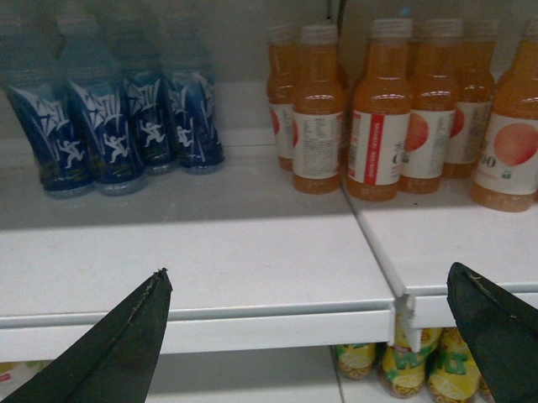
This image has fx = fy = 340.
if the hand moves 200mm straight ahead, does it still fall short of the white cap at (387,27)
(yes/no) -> Yes
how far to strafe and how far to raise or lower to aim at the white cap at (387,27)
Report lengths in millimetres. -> Right: 105mm and up: 57mm
